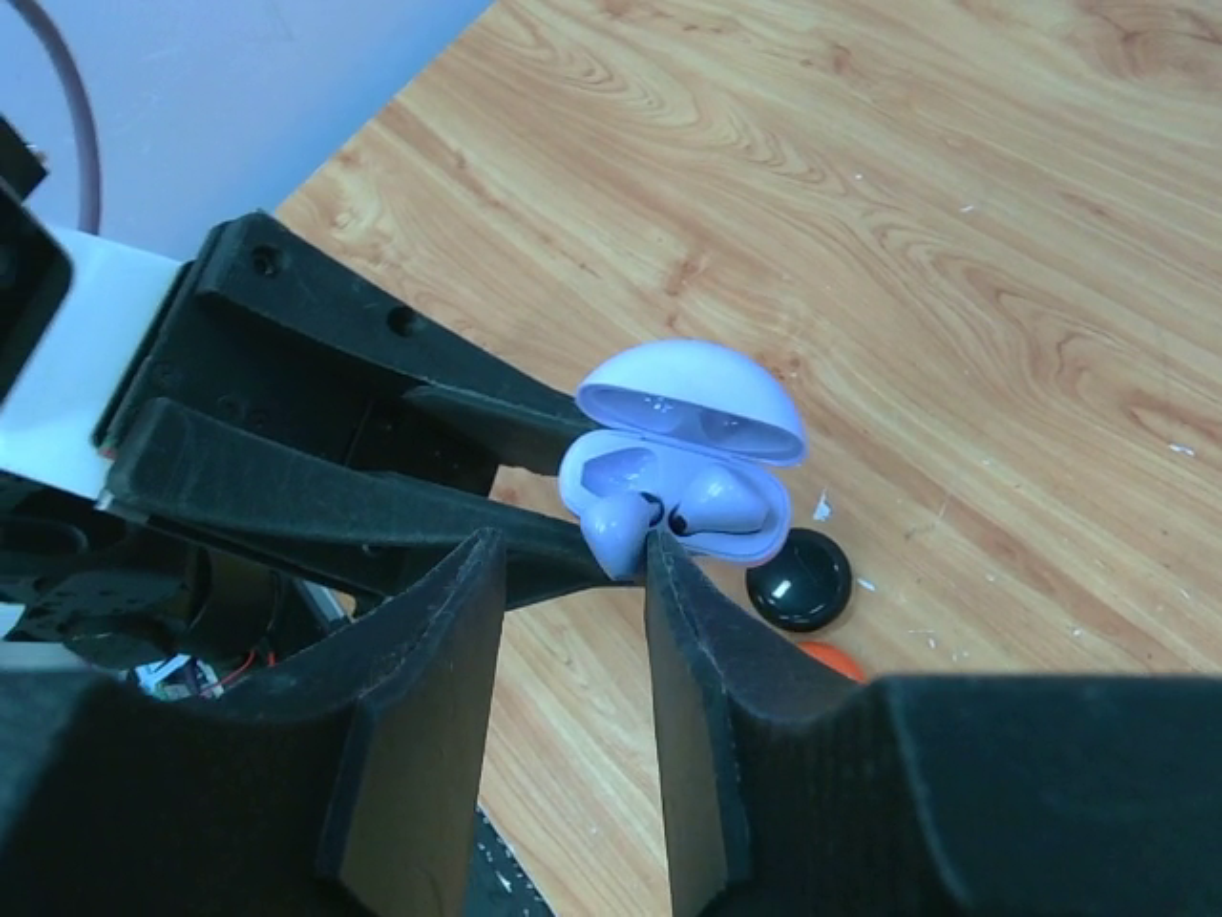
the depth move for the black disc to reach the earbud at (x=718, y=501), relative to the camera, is closer
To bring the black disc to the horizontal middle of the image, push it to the left.
